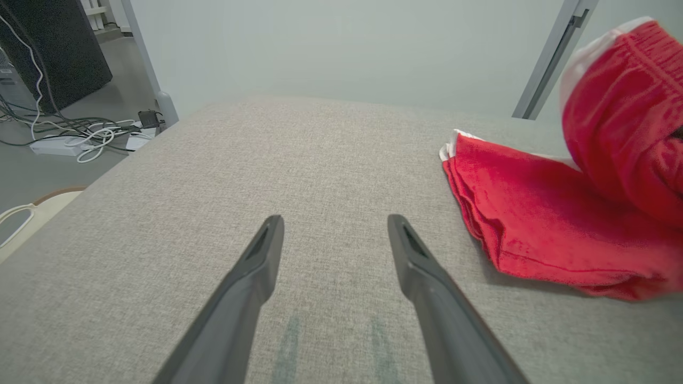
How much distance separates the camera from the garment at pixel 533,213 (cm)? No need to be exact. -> 19 cm.
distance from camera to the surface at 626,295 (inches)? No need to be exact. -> 6 in.
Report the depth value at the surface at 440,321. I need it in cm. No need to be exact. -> 6 cm.
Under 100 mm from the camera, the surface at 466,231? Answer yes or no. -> No.
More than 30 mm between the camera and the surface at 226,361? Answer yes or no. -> Yes.
